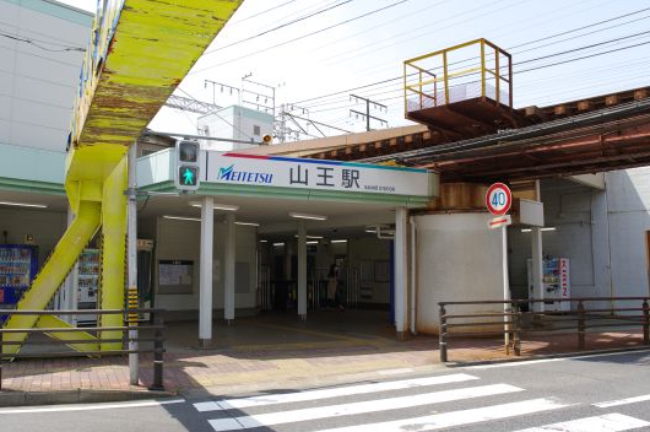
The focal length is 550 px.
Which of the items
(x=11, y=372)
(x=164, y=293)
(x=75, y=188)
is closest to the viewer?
(x=11, y=372)

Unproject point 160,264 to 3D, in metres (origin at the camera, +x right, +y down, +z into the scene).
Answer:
(-5.39, 1.58, 17.86)

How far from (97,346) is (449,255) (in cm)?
899

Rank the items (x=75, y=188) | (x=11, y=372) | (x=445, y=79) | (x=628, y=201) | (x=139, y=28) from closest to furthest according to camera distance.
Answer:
1. (x=139, y=28)
2. (x=11, y=372)
3. (x=75, y=188)
4. (x=445, y=79)
5. (x=628, y=201)

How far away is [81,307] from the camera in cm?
1525

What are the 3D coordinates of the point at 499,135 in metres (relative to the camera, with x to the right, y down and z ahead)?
(3.98, -1.83, 12.60)

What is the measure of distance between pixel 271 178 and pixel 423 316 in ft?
19.1

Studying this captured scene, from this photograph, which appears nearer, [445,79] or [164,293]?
[445,79]

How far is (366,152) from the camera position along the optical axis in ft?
57.7

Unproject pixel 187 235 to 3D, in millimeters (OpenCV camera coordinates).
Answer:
(-4712, 650, 18673)

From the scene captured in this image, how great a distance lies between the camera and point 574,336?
611 inches

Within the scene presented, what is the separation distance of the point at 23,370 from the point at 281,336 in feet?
22.0

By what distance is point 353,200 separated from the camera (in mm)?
14197

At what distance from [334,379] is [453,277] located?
6199 millimetres

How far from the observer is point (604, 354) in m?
12.6

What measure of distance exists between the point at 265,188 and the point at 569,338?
9309 millimetres

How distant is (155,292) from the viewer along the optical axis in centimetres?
1764

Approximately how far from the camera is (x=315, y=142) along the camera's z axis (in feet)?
84.0

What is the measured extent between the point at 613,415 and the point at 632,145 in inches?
306

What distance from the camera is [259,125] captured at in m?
49.5

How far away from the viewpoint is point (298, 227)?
63.8ft

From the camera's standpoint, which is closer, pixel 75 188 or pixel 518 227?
pixel 75 188

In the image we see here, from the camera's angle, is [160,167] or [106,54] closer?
[106,54]
